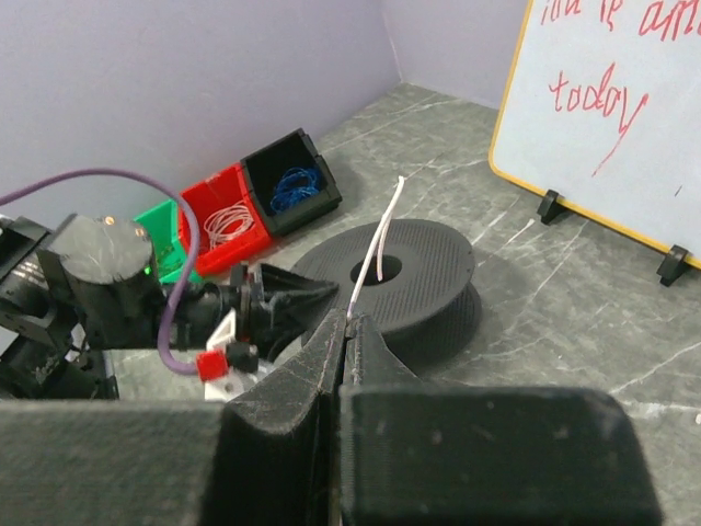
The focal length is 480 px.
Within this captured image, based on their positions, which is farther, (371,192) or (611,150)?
(371,192)

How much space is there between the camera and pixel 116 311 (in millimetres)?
338

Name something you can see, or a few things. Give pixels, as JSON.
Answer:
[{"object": "thin whitish cable", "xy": [392, 204]}]

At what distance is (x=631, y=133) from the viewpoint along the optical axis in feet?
1.498

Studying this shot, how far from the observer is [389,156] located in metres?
0.795

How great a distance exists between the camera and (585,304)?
1.512 feet

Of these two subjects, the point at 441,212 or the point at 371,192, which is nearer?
the point at 441,212

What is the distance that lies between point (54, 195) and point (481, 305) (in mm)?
700

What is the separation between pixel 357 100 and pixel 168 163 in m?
0.390

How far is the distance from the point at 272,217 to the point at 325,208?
82 millimetres

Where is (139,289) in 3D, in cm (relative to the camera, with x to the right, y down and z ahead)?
(-14.4, 1.8, 33.2)

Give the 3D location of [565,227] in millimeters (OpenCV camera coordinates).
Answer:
(249, -41, 537)

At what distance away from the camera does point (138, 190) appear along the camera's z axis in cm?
84.6

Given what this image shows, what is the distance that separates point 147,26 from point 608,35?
65.3 cm

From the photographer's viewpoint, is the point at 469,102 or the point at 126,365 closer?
the point at 126,365

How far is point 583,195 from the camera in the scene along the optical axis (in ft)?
1.678

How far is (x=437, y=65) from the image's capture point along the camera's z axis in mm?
853

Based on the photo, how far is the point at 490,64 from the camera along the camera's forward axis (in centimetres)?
72.7
